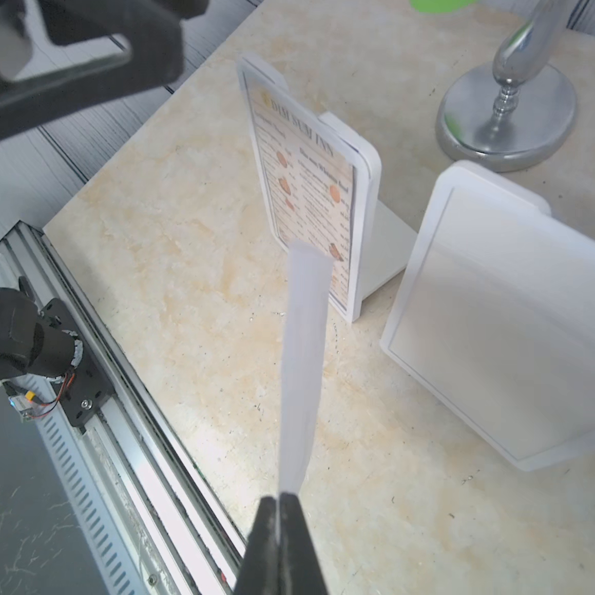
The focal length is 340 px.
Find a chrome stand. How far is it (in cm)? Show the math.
Location: (494, 129)
Edge pixels: (496, 54), (572, 126)
Span in pixels = sqrt((572 - 496)^2 + (126 - 54)^2) = 105 px
True span ≈ 11.6 cm
Distance = focal length * true span / span in pixels = 340 * 11.6 / 105 = 37.6 cm
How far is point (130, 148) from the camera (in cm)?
61.9
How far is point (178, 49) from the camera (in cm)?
10.2
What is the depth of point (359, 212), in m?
0.249
